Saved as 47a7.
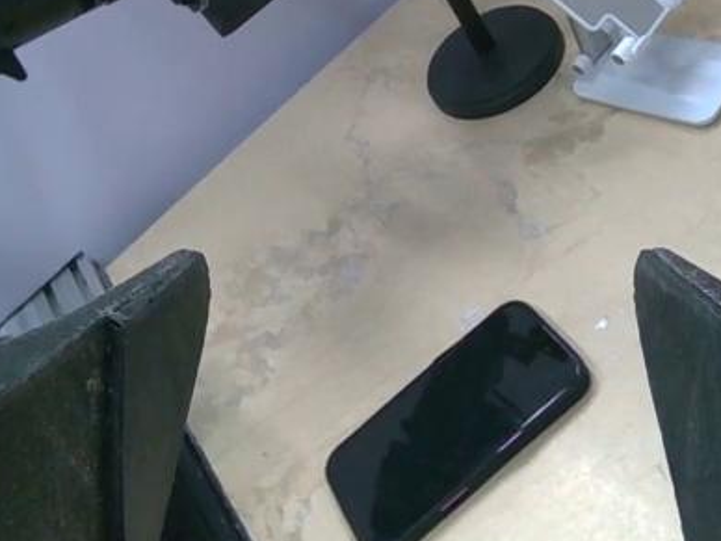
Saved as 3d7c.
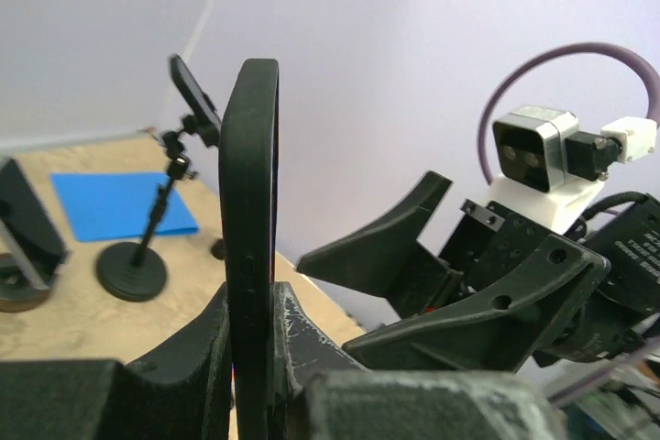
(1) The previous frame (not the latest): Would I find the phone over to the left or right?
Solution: Right.
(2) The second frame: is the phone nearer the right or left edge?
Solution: Left.
